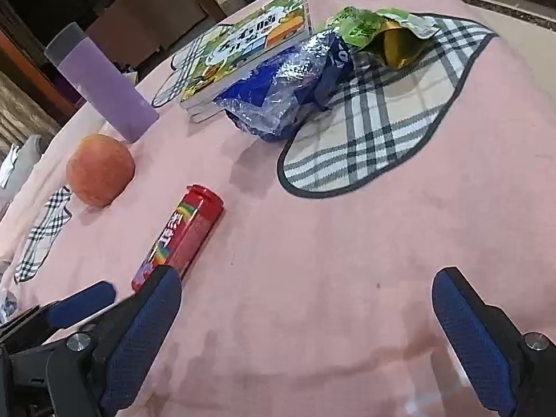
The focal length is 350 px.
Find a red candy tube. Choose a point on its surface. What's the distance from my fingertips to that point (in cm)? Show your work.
Where the fingertips would meet: at (307, 270), depth ≈ 12.9 cm
Red candy tube: at (181, 238), depth ≈ 22.6 cm
Forward = object depth - fingertip depth = 22.6 - 12.9 = 9.7 cm
Right of the fingertips ≈ -8.5 cm
Down from the fingertips ≈ 0.7 cm
Distance = sqrt(forward^2 + right^2 + down^2) = sqrt(9.7^2 + (-8.5)^2 + 0.7^2) = 12.9 cm
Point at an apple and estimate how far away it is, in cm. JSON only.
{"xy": [99, 169], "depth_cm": 36.7}
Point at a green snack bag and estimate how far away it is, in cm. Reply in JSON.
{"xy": [377, 32], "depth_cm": 22.6}
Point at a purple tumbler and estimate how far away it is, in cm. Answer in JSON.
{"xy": [99, 84], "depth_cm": 40.8}
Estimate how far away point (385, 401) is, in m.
0.118
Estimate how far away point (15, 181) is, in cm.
179.4
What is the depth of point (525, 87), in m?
0.175
